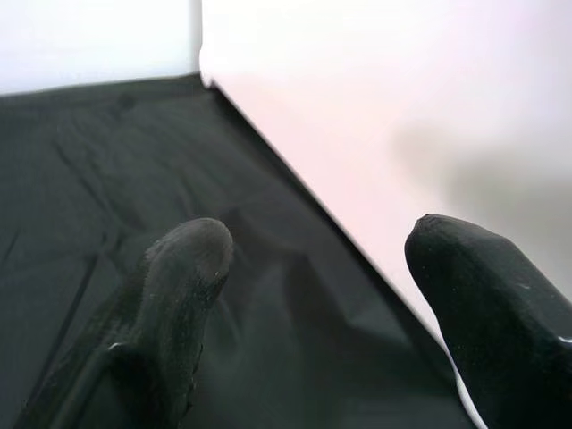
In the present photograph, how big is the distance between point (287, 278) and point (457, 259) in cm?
16.8

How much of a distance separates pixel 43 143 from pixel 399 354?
13.35 inches

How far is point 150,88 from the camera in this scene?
0.464 metres

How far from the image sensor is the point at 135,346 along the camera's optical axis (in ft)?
0.186

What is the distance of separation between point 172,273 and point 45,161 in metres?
0.302

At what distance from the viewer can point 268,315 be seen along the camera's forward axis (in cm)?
21.0

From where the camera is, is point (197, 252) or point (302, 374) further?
point (302, 374)

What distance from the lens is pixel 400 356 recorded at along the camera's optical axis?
198 millimetres

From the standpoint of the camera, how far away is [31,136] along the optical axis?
335 mm

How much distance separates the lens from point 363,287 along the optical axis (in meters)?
0.237

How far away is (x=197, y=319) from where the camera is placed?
0.075m

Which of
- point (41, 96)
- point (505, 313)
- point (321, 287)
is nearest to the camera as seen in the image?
point (505, 313)

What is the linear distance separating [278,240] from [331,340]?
0.086m

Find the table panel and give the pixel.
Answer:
[375, 152]

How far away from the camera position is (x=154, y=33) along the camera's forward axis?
18.03 inches

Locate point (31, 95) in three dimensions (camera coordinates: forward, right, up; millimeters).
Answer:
(411, -289, 137)

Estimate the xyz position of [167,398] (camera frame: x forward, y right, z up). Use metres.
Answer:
(0.063, -0.021, -0.031)

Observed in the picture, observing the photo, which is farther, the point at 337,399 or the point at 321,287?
the point at 321,287
